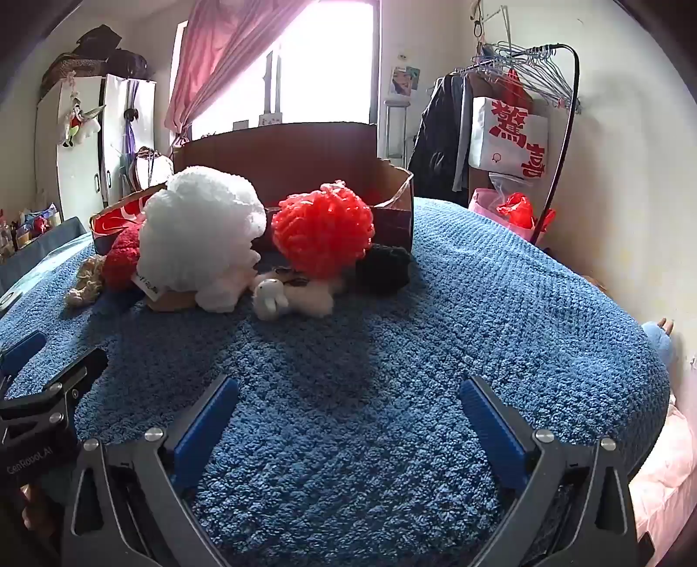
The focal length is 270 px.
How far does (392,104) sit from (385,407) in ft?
6.737

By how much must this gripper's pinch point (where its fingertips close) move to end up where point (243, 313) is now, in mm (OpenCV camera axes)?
(-64, -30, 23)

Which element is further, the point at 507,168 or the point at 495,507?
the point at 507,168

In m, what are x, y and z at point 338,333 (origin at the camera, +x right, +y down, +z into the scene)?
(-0.006, 0.016, 0.139)

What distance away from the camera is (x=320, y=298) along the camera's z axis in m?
0.155

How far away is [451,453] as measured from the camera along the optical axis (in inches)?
3.12

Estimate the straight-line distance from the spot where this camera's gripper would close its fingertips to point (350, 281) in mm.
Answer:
78

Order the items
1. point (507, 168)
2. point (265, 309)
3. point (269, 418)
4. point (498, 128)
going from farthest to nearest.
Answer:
point (507, 168), point (498, 128), point (265, 309), point (269, 418)

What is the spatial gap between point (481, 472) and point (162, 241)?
18.4cm

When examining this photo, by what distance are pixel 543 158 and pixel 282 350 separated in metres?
1.262

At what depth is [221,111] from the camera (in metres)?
1.548

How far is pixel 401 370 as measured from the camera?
11.7 centimetres

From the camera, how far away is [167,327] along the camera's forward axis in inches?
5.37

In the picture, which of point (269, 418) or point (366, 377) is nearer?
point (269, 418)

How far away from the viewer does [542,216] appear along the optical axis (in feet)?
2.199

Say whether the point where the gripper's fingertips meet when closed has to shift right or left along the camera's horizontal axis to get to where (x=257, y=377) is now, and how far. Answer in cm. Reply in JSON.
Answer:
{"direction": "left", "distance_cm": 4.2}

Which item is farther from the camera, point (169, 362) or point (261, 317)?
point (261, 317)

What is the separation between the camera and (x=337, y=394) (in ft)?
0.342

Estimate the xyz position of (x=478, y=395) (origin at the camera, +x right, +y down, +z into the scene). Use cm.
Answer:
(4.8, 3.4, 8.7)

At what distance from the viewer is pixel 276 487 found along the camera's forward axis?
0.223 ft

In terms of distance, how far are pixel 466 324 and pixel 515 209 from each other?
2.544ft

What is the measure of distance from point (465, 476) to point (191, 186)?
0.193m

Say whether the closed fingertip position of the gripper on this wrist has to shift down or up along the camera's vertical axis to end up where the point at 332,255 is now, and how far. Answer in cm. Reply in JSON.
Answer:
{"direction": "up", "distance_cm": 6.4}

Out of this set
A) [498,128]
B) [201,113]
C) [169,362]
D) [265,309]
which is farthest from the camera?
[201,113]

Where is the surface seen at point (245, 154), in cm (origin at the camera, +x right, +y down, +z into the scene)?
(-18.0, -25.9, 38.8)

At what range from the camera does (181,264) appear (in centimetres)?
13.1

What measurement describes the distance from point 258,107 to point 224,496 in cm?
229.3
